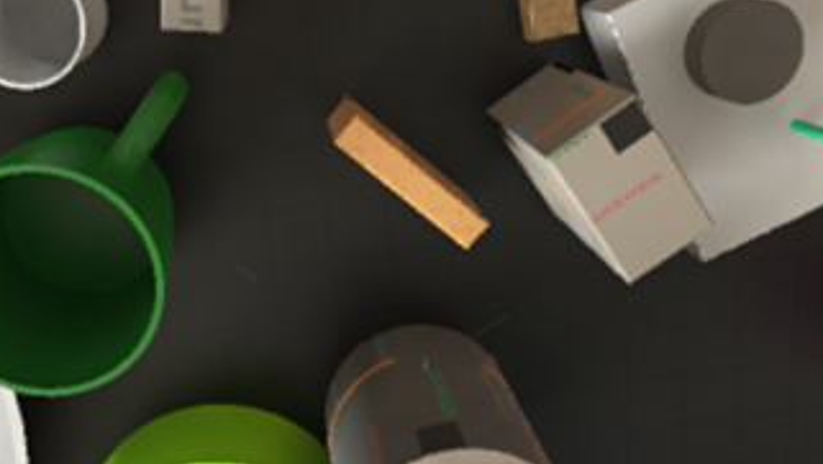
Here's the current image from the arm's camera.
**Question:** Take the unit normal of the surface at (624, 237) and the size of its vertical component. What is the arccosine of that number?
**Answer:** 0°.

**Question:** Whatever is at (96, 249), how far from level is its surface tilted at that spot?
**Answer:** 0°.

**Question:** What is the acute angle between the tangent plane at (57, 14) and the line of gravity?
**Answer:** 90°.

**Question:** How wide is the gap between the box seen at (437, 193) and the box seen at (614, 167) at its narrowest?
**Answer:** 2.3 cm.

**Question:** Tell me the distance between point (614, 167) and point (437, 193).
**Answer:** 6.4 cm.

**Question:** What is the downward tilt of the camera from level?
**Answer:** 72°.

